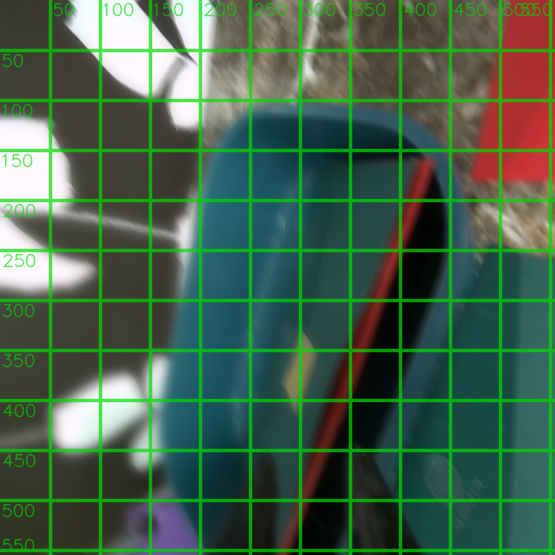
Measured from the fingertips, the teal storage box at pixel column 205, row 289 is 151 millimetres away.
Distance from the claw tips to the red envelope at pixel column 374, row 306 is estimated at 52 millimetres.
